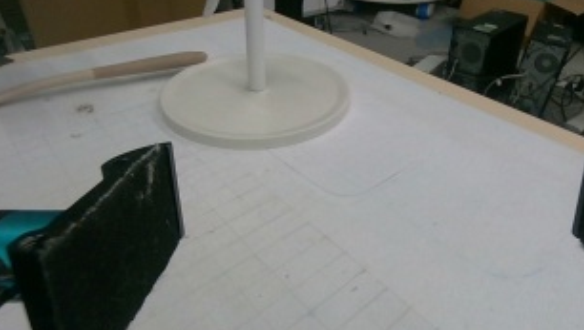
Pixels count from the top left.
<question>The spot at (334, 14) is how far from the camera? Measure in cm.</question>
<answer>284.1</answer>
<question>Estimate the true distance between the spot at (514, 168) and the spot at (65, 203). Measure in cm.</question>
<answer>37.8</answer>
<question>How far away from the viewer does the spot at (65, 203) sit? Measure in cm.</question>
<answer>34.0</answer>
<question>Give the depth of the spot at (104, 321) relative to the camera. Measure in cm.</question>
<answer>6.9</answer>
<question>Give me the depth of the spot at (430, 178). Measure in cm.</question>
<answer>35.3</answer>
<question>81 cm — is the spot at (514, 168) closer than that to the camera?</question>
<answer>Yep.</answer>
